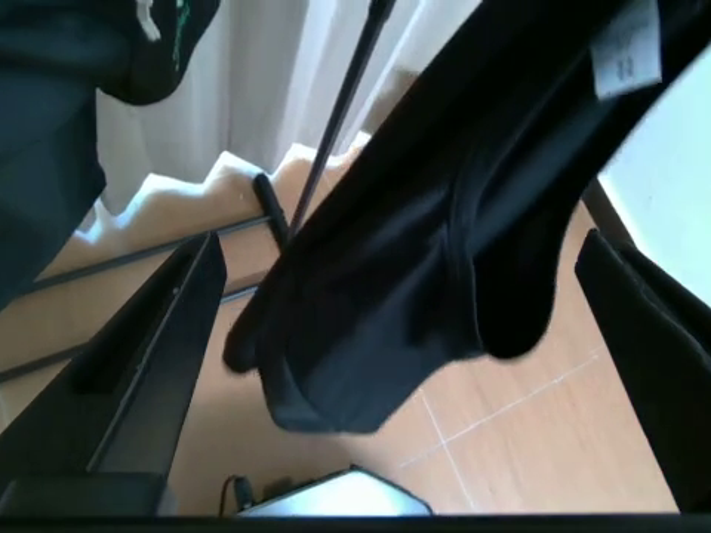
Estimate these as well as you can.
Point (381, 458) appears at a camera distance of 115.3 centimetres.
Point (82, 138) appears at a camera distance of 50.3 centimetres.
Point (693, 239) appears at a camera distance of 132.8 centimetres.
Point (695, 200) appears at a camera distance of 130.0 centimetres.
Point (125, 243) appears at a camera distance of 116.0 centimetres.
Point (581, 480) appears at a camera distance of 126.9 centimetres.
